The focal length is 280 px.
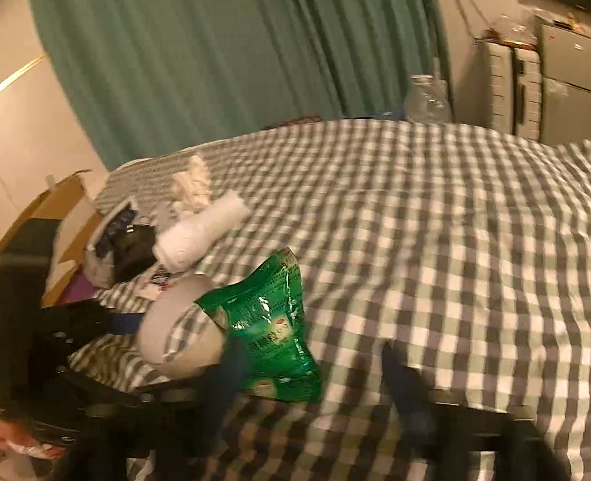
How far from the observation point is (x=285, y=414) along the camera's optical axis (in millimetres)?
127

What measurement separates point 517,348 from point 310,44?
207.1 centimetres

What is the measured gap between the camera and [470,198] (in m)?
0.190

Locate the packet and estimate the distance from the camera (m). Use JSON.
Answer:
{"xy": [268, 328], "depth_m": 0.130}

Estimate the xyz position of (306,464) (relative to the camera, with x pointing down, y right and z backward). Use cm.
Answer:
(11.0, 0.4, -10.5)

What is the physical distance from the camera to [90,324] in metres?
0.170

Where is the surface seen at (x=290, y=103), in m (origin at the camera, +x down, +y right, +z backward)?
(-0.875, -0.043, -1.630)

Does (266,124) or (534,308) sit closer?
(534,308)

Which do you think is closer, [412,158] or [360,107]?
[412,158]

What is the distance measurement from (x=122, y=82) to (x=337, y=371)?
114.8 centimetres

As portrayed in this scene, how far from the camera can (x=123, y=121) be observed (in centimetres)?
83.0

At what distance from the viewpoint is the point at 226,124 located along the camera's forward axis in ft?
4.037

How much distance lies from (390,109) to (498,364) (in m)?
1.623

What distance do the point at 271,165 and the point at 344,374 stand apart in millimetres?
267

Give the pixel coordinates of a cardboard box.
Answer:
(56,206)

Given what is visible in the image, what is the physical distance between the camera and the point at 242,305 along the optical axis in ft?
0.428

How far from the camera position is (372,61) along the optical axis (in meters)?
1.548

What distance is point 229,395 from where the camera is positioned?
0.089m

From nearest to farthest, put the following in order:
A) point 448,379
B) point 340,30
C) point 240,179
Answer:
1. point 448,379
2. point 240,179
3. point 340,30
